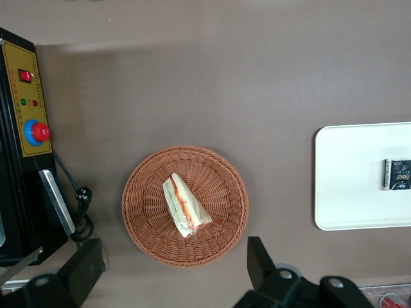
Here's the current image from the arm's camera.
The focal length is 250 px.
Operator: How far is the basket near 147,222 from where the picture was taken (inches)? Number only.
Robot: 24.5
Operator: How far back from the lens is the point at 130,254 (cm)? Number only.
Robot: 64.8
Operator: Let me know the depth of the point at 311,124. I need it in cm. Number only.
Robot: 60.2
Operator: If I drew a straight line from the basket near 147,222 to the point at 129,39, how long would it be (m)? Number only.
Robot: 0.442
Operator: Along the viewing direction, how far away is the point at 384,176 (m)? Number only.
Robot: 0.615
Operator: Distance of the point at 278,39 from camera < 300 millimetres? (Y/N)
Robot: N
